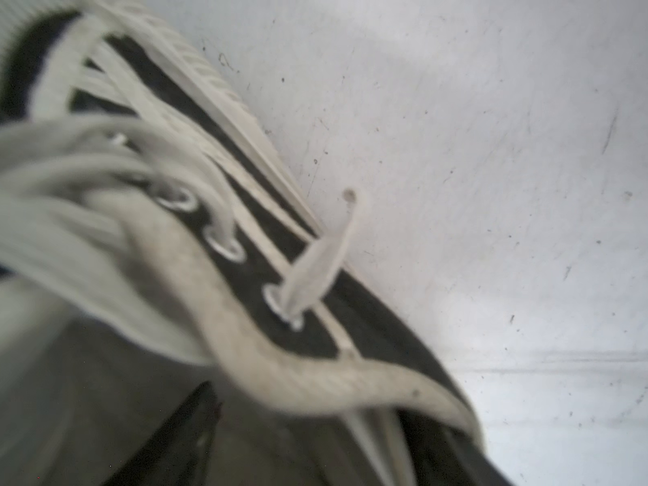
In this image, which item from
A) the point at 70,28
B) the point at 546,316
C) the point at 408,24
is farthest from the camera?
the point at 546,316

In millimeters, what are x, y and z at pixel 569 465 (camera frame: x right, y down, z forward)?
(135, 114, 158)

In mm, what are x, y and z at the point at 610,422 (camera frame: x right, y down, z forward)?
(150, 88, 151)

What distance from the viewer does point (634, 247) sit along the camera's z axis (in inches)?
5.22

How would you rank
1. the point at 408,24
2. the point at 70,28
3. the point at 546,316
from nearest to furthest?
the point at 70,28 < the point at 408,24 < the point at 546,316

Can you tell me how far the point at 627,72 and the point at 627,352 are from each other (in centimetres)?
12.2

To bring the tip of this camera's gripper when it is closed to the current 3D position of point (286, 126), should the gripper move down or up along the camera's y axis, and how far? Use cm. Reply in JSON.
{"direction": "up", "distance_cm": 9.8}

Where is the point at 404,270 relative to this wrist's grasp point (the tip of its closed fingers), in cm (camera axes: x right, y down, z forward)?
(4.3, -3.8, 3.9)

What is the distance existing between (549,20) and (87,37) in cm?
16.2

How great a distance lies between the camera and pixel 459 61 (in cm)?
11.4

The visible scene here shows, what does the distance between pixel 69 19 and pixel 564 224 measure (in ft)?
0.65

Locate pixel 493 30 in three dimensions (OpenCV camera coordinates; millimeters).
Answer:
(67, -79, 112)

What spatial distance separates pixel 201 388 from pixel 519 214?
0.483 ft

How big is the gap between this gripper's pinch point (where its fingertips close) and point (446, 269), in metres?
0.08

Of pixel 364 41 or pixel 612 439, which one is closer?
pixel 364 41

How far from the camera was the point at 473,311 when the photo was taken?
139 mm

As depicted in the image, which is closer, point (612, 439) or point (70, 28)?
point (70, 28)

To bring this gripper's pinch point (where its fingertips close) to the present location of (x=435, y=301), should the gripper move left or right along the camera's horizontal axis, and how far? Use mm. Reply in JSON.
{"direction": "right", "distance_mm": 59}

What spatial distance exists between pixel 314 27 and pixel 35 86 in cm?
9.4

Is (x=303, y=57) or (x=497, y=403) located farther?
(x=497, y=403)

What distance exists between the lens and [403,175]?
12.4 cm

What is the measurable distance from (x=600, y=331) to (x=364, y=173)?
0.453 feet

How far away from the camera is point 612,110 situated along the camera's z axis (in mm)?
120

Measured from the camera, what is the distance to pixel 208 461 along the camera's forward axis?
8.6cm

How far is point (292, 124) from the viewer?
0.386 feet

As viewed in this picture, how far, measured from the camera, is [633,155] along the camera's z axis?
124 millimetres

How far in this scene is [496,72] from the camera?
0.12m
